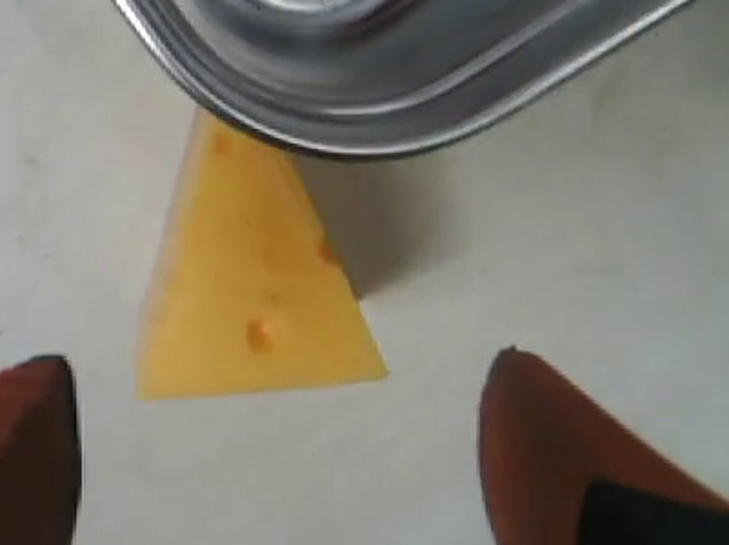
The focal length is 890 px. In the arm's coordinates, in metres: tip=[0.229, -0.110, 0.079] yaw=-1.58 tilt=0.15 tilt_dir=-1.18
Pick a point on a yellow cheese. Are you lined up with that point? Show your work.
Yellow cheese: at (251, 311)
Spot straight below the gripper: (241, 271)
Error right in the picture ~ 0.002 m
Error up in the picture ~ -0.009 m
Picture right, in the arm's axes = (cos(yaw), sin(yaw)) = (cos(-1.58), sin(-1.58)) = (-0.009, -1.000)
Picture up, in the arm's axes = (-sin(yaw), cos(yaw)) = (1.000, -0.009)
Move = error right * picture right + error up * picture up = 0.002 * (-0.009, -1.000) + (-0.009) * (1.000, -0.009) = (-0.009, -0.002) m
New position = tip + move = (0.229, -0.110) + (-0.009, -0.002) = (0.220, -0.112) m
Length of the move = sqrt((-0.009)**2 + (-0.002)**2) = 0.009 m
Lined up (within 0.02 m)? 0.009 < 0.02, so yes
